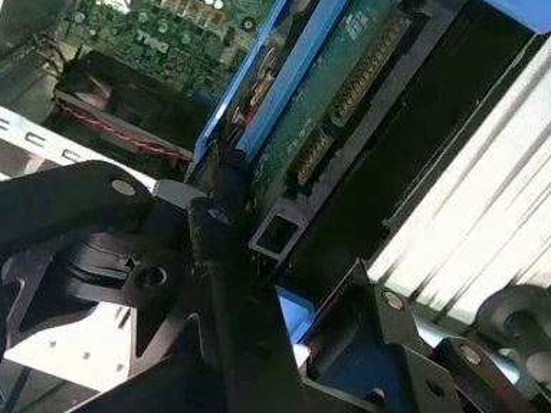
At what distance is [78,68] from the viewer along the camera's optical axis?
36.8cm

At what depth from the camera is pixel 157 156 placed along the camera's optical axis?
34.2 centimetres

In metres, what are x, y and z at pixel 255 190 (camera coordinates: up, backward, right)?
(0.004, -0.133, -0.005)

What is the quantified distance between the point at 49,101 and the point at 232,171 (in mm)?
252

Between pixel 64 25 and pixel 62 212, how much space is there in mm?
397

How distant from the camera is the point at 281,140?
13.3 centimetres

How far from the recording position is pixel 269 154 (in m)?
0.136

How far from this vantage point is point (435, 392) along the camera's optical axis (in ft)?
0.313

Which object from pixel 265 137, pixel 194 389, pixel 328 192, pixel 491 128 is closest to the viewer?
pixel 194 389

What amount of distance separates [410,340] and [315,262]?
0.025 meters

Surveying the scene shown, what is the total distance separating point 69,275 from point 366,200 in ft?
0.194

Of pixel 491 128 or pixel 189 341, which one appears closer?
pixel 189 341

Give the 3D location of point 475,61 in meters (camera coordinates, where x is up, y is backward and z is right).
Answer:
(0.025, -0.104, 0.035)

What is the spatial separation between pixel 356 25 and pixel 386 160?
0.028m

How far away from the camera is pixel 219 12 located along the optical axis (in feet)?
1.423

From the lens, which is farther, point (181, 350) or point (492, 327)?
point (492, 327)

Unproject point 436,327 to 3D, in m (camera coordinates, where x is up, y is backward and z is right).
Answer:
(-0.126, -0.600, 0.167)

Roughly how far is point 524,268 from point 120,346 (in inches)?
17.20

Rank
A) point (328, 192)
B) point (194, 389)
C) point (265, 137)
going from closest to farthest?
point (194, 389)
point (328, 192)
point (265, 137)

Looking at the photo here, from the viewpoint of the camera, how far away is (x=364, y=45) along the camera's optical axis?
0.357 ft

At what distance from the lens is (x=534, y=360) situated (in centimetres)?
55.3

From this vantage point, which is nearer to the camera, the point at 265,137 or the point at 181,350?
the point at 181,350

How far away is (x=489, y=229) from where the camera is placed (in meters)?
0.563
